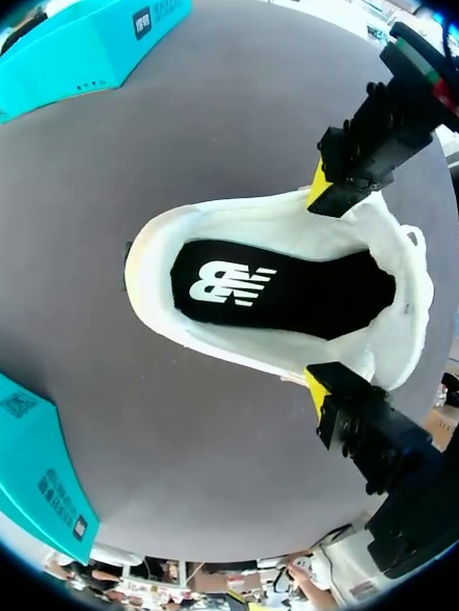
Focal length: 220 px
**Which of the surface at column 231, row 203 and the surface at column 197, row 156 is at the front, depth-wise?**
the surface at column 231, row 203

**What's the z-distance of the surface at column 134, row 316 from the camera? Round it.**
19 cm

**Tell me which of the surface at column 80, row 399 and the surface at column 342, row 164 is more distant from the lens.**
the surface at column 80, row 399

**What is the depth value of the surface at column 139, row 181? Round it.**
17 cm

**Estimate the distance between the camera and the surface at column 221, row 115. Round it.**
17 cm

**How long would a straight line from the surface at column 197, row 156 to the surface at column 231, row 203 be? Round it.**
12 cm

